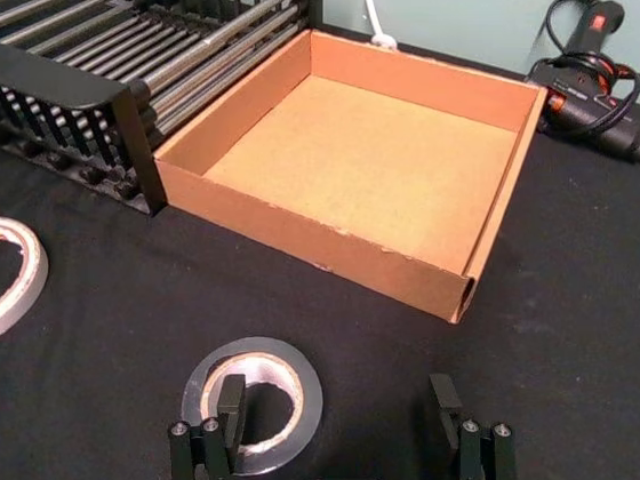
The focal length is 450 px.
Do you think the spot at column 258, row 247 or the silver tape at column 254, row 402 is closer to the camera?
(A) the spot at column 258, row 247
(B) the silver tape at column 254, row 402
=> B
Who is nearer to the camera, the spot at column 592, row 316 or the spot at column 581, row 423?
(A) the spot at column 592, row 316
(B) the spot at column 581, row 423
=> B
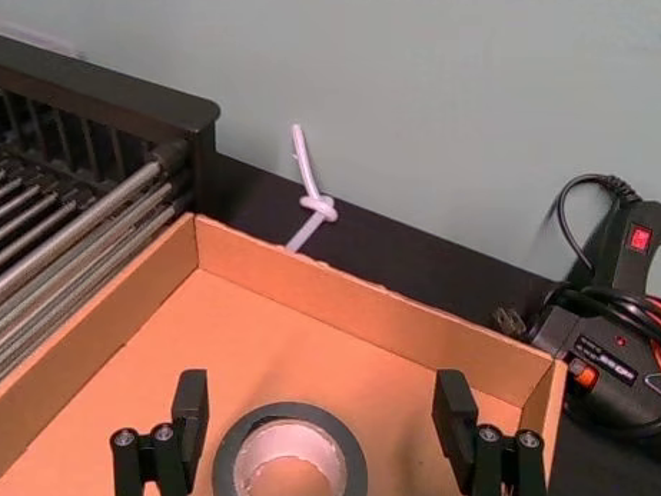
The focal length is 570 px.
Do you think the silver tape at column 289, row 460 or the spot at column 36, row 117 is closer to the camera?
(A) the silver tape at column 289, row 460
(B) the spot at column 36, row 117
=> A
